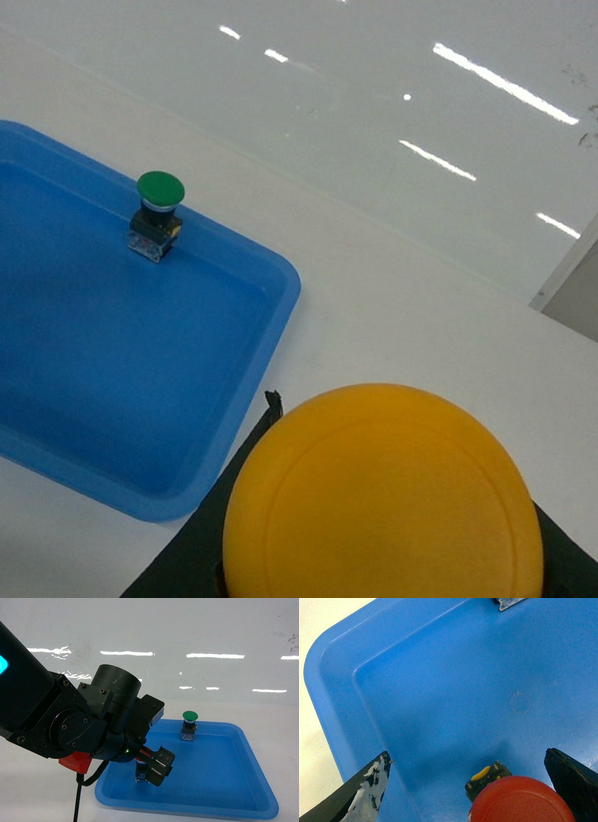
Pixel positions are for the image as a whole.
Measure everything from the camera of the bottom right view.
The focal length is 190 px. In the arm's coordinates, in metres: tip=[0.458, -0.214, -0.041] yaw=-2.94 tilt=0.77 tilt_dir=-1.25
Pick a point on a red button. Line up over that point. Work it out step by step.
Red button: at (521, 802)
Where the gripper would land: (472, 758)
Offset right in the image ≈ 0.018 m
Offset up in the image ≈ -0.016 m
Image right, in the arm's axes = (cos(yaw), sin(yaw)) = (cos(-2.94), sin(-2.94)) = (-0.980, -0.200)
Image up, in the arm's axes = (-sin(yaw), cos(yaw)) = (0.200, -0.980)
Move = offset right · image right + offset up · image up = 0.018 · (-0.980, -0.200) + (-0.016) · (0.200, -0.980) = (-0.021, 0.012) m
Target = tip + move = (0.458, -0.214) + (-0.021, 0.012) = (0.437, -0.202) m
Length of the move = √((-0.021)² + 0.012²) = 0.024 m
Lined up already (within 0.02 m)? 0.024 ≥ 0.02, so no
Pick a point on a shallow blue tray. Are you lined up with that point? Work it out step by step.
Shallow blue tray: at (438, 691)
Where the gripper would land: (472, 758)
Offset right in the image ≈ -0.025 m
Offset up in the image ≈ 0.053 m
Image right, in the arm's axes = (cos(yaw), sin(yaw)) = (cos(-2.94), sin(-2.94)) = (-0.980, -0.200)
Image up, in the arm's axes = (-sin(yaw), cos(yaw)) = (0.200, -0.980)
Move = offset right · image right + offset up · image up = -0.025 · (-0.980, -0.200) + 0.053 · (0.200, -0.980) = (0.035, -0.047) m
Target = tip + move = (0.458, -0.214) + (0.035, -0.047) = (0.493, -0.261) m
Length of the move = √(0.035² + (-0.047)²) = 0.059 m
Lined up (within 0.02 m)? 0.059 ≥ 0.02, so no
